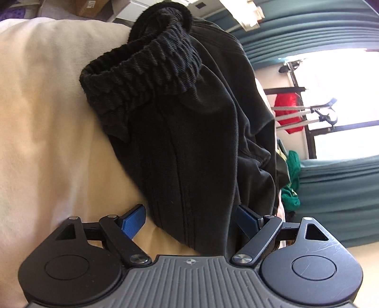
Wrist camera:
### Check the photo: how much farther is the surface at [320, 84] than the ribbed elastic waistband located at [173, 76] (metres)?
It's 1.349 m farther away.

### Is the surface at [316, 118] located more distant from the camera compared to the surface at [204, 207]?
Yes.

### Can you tell how far the surface at [107, 121] is from the camera (metres)?
It's roughly 0.123 m from the lens.

### What distance is the surface at [268, 65] from the camera at (metres)?
Depth: 1.503 m.

### Quick one: the surface at [168, 170] nearer the lens than the surface at [176, 28]?
No.

